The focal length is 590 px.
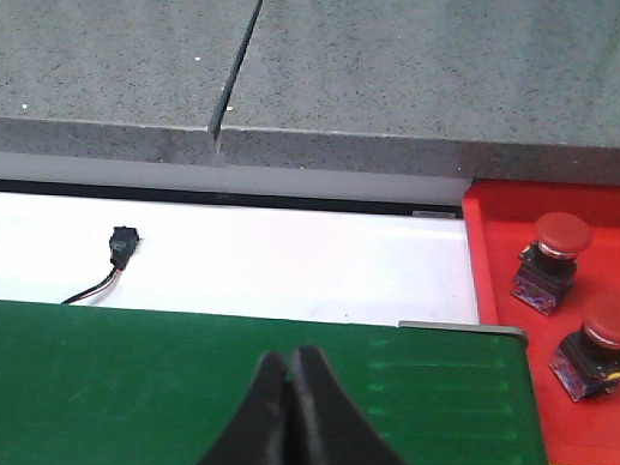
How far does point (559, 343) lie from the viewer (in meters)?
0.440

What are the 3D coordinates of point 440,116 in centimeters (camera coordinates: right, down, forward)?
(10.8, -9.6, 49.2)

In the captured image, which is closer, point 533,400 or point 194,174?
point 533,400

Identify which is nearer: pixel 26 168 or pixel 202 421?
pixel 202 421

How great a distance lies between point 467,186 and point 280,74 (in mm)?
197

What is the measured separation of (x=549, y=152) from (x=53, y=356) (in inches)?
15.33

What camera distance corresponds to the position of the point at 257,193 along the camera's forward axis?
55.8 centimetres

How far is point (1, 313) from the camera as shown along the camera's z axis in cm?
38.8

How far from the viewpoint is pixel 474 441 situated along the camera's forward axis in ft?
1.058

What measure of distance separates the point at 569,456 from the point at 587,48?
388 mm

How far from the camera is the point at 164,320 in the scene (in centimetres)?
38.2

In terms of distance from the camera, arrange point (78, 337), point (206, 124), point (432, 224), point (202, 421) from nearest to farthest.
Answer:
point (202, 421)
point (78, 337)
point (206, 124)
point (432, 224)

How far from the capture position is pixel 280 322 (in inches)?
14.89

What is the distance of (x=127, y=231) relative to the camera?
51.5 centimetres

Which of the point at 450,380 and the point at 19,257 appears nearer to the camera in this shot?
the point at 450,380

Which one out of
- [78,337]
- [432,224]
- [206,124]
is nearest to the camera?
[78,337]

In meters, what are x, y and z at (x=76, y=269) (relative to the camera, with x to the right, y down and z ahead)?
(-0.202, 0.032, 0.504)

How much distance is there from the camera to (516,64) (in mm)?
550

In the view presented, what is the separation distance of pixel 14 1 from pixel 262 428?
2.378ft

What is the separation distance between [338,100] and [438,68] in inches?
4.16

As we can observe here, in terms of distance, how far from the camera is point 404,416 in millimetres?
333

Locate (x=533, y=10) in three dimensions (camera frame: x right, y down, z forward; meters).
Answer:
(0.231, -0.231, 0.624)

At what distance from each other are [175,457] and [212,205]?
11.07 inches
